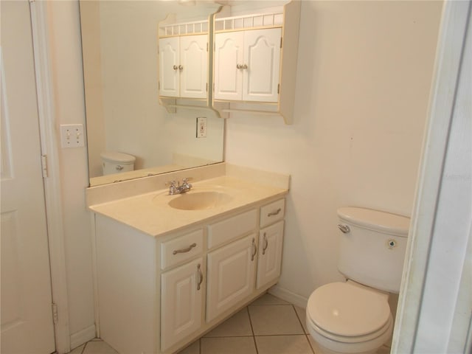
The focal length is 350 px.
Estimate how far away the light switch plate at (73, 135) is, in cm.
179.0
